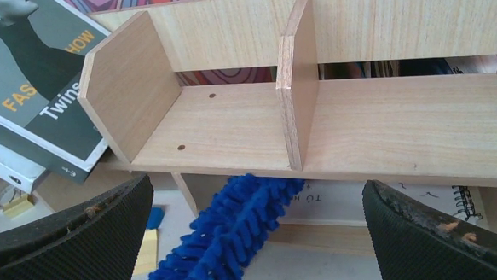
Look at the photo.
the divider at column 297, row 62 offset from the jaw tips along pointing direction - 5 in
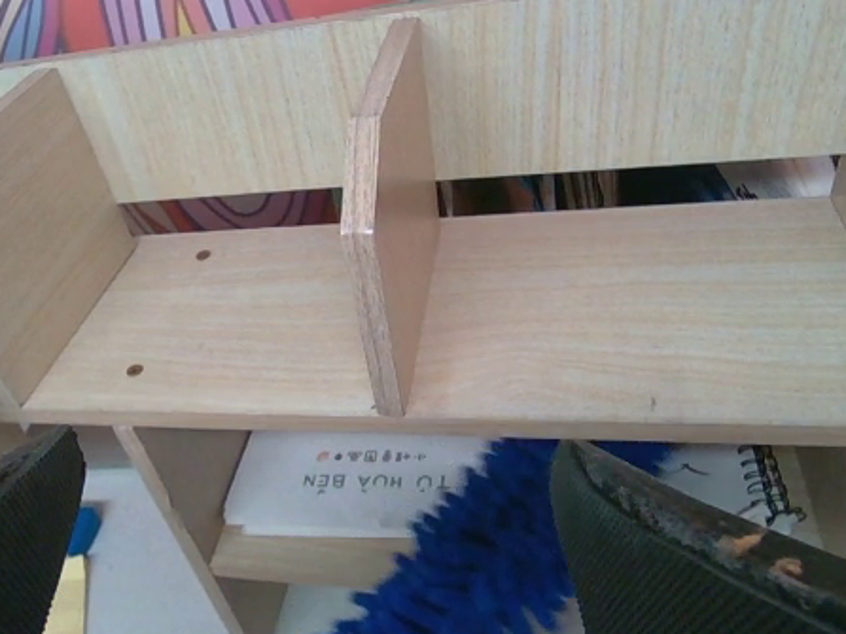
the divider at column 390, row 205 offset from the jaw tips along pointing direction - 5 in
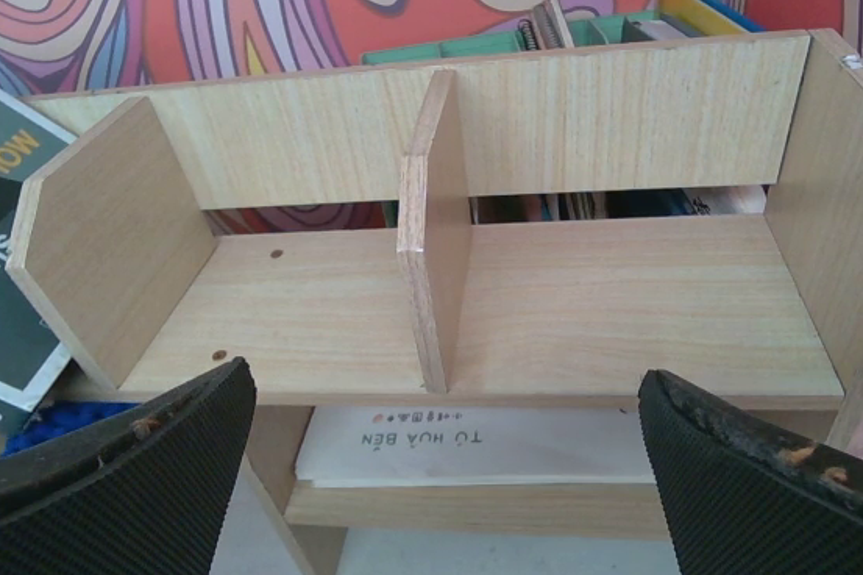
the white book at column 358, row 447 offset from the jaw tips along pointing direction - 5 in
